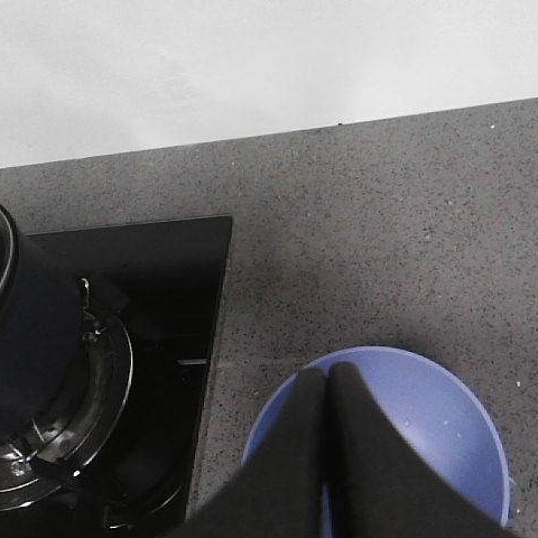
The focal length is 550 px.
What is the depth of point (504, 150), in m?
0.498
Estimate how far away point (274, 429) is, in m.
0.086
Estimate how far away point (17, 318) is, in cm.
33.1
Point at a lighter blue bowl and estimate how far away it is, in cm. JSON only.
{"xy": [427, 402], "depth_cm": 34.9}
